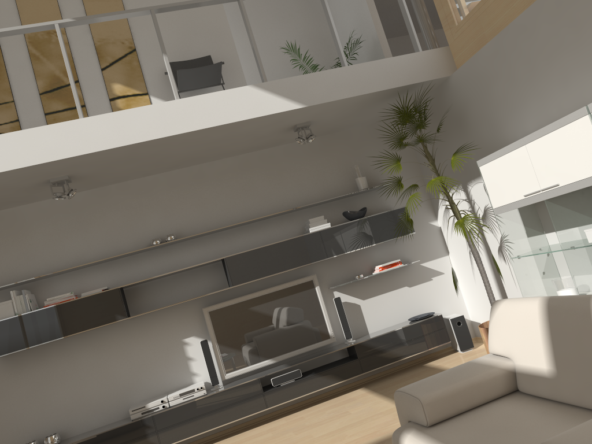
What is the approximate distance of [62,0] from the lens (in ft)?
17.7

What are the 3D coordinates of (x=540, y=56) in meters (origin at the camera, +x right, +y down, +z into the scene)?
(1.85, -1.25, 3.88)

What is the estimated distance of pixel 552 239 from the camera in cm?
425

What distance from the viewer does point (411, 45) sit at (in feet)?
35.0

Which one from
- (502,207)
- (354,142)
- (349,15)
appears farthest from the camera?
(349,15)

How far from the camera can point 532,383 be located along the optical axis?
92.3 inches

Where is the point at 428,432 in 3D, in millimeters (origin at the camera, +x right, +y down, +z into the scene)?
(605, 961, 2337)

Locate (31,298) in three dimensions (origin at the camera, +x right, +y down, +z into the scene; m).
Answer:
(-2.44, 0.70, 4.73)

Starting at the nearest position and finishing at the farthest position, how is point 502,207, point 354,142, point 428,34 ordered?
1. point 502,207
2. point 428,34
3. point 354,142

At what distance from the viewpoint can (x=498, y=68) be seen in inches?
171

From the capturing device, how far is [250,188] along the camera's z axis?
5497 mm

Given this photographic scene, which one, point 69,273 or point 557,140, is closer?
point 557,140

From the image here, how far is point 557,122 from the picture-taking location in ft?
11.1

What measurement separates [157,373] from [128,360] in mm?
308

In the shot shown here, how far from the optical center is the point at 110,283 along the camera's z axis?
503 cm

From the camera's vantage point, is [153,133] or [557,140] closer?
[557,140]

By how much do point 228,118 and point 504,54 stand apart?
7.75 feet

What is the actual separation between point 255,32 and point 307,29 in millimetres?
746

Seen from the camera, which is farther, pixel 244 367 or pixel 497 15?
pixel 244 367

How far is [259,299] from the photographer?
5232 millimetres

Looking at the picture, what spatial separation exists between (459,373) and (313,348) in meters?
2.82

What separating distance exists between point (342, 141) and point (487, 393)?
3.81 m

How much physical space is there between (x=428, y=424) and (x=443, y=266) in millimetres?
3634
